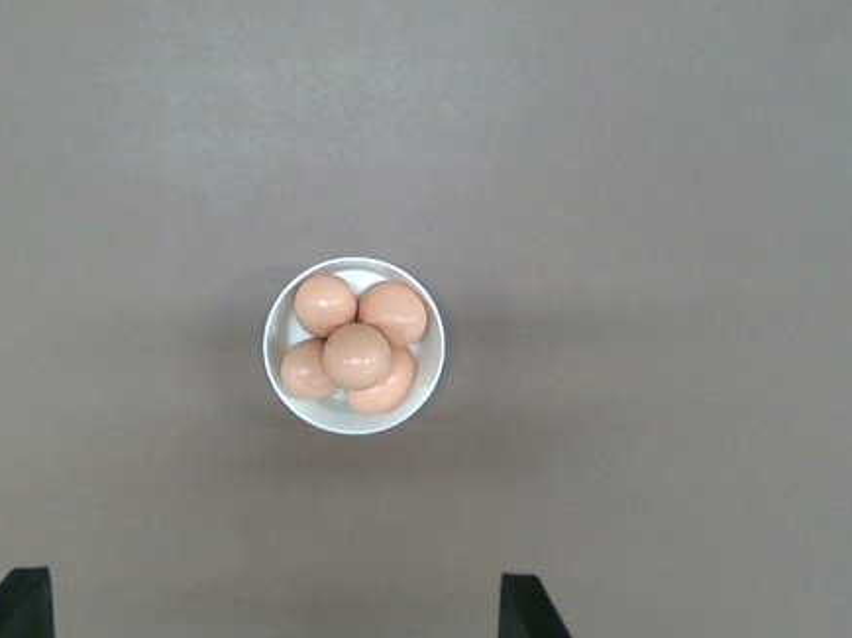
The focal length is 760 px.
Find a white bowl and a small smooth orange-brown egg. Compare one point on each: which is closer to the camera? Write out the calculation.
White bowl: at (330, 413), depth ≈ 51.4 cm
Small smooth orange-brown egg: at (356, 350), depth ≈ 46.5 cm
Compare the depths: 46.5 < 51.4
Closer to the camera: small smooth orange-brown egg
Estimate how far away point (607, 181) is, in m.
0.526
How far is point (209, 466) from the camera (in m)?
0.564
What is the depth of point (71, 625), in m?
0.587
